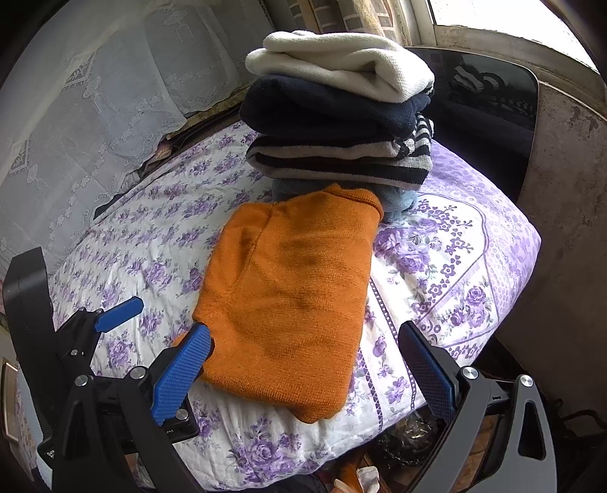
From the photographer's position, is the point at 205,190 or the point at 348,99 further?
the point at 205,190

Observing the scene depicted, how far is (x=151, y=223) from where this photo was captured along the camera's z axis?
1.494ft

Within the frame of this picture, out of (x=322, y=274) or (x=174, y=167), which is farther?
(x=174, y=167)

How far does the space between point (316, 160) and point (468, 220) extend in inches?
6.59

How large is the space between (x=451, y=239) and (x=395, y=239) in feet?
0.186

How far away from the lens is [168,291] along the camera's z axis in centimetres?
28.6

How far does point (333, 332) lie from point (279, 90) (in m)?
0.190

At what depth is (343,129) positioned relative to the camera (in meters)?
0.164

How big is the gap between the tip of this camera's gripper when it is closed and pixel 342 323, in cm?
2.8

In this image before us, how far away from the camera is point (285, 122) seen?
0.596ft

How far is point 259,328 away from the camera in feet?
0.515

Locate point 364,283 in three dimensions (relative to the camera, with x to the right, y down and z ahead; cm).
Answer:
(4.3, 1.8, 16.4)

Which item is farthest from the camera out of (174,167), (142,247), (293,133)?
(174,167)

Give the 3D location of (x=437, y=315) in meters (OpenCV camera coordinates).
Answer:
(0.107, 0.046, 0.159)

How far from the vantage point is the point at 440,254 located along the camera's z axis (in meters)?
0.185

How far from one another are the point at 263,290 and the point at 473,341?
0.177 meters

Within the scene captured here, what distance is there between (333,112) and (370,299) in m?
0.151

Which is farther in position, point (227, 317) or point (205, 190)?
point (205, 190)

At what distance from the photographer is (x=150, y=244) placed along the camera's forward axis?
0.393 metres

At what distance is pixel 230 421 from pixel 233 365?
0.066 m

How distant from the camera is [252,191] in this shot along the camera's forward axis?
36.6cm

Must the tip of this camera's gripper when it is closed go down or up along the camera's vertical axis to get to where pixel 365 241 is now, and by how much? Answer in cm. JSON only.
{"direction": "up", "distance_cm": 4.9}

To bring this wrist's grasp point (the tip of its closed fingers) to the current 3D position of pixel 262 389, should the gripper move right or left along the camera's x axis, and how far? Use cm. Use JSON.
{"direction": "left", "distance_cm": 2.6}

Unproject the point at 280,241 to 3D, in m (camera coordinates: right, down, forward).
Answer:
(-0.021, -0.015, 0.207)

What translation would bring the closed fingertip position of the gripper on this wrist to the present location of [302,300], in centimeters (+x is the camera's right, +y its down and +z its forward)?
(-0.2, -0.8, 2.6)

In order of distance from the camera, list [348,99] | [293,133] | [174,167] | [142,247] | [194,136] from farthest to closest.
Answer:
[194,136]
[174,167]
[142,247]
[293,133]
[348,99]

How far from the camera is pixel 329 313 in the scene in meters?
0.146
